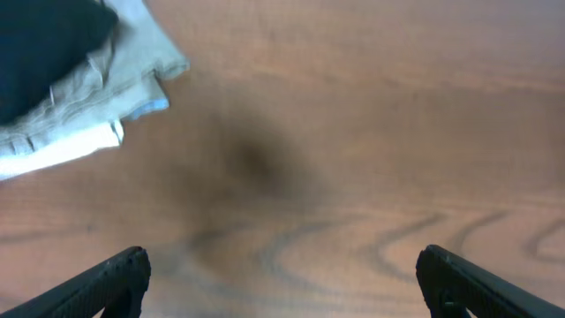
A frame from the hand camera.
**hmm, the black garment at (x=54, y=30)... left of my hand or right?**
Left.

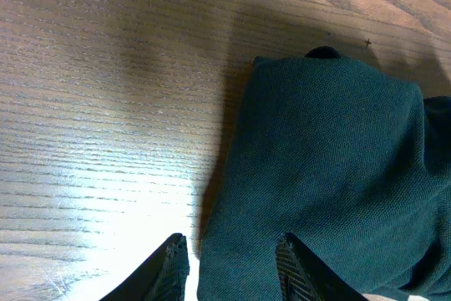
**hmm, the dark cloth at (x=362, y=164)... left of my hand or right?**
Right.

